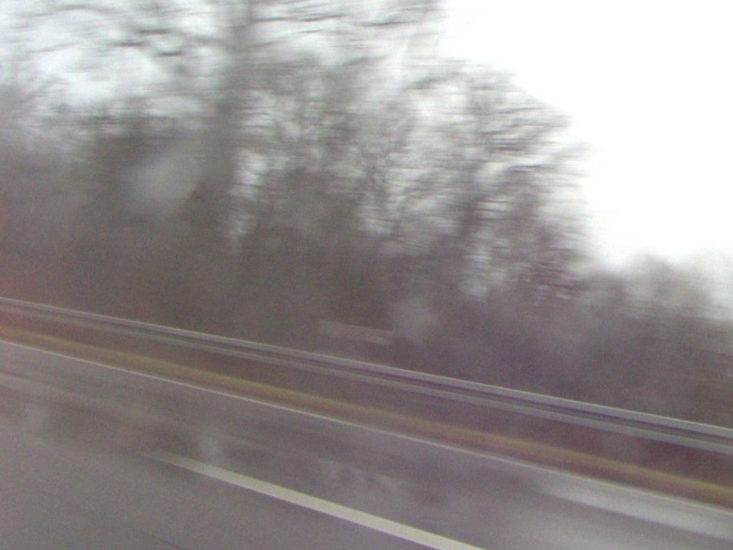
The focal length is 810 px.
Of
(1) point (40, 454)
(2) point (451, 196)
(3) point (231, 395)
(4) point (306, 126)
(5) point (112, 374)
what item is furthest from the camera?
(2) point (451, 196)

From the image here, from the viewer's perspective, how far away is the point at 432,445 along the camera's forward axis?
10.5m

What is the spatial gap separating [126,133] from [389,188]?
413 inches

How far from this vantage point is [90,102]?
30787mm

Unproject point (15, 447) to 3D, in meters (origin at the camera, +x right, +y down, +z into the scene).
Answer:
(-3.03, 1.48, 7.75)

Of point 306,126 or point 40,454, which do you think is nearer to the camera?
point 40,454

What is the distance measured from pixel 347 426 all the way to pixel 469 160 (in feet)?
122

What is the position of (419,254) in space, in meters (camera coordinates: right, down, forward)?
(2.82, -1.03, 42.49)

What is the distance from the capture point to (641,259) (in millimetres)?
54268

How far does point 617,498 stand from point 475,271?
41.9 meters

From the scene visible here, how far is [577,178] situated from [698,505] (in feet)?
146

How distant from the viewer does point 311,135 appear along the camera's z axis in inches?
1221

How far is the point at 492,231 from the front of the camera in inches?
1802

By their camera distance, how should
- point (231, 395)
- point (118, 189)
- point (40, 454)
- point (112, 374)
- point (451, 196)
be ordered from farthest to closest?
point (451, 196) → point (118, 189) → point (112, 374) → point (231, 395) → point (40, 454)

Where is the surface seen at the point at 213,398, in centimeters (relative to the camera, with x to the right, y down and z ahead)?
(-232, 189, 1319)

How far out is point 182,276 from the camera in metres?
35.5

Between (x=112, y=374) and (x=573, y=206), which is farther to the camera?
(x=573, y=206)

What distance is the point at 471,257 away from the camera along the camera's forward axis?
51379 mm

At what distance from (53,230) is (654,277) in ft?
121

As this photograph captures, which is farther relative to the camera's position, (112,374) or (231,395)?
(112,374)

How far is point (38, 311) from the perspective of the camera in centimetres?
1948

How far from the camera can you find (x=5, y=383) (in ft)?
27.3

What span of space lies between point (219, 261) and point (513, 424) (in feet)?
72.6
